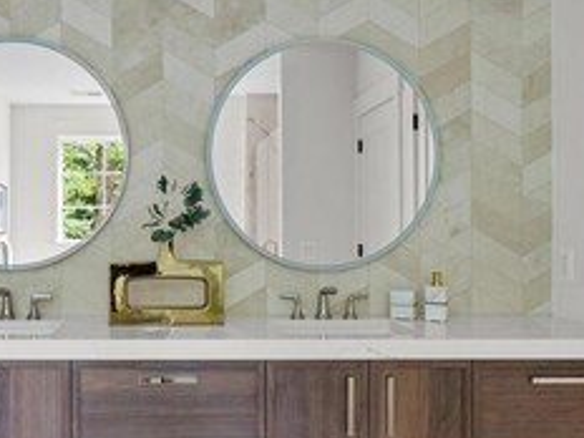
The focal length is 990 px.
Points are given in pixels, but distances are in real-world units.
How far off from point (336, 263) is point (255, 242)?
0.95 feet

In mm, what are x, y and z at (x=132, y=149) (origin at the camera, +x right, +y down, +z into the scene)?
(-563, -243, 3442)

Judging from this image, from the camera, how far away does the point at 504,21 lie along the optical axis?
359 cm

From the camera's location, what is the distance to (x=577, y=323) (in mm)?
3335

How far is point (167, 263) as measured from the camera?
331 centimetres

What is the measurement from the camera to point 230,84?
3.47 metres

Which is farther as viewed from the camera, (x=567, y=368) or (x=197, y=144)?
(x=197, y=144)

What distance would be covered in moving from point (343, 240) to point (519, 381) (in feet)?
2.86

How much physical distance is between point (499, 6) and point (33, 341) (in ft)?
6.60

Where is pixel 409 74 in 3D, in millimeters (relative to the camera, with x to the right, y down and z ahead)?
(403, -508, 3552)

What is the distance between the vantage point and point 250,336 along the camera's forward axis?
9.32ft

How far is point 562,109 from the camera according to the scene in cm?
353

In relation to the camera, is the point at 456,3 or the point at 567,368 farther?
the point at 456,3

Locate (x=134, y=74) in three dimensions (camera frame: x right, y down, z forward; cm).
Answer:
(-55, -51, 344)

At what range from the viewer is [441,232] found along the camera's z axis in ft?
11.7

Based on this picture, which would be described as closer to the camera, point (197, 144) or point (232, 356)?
point (232, 356)

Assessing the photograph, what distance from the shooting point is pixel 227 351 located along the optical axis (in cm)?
275

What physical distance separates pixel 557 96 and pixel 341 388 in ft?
4.66

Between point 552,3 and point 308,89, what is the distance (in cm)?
91

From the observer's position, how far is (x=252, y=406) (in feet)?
9.06

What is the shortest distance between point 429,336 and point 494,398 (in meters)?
0.25
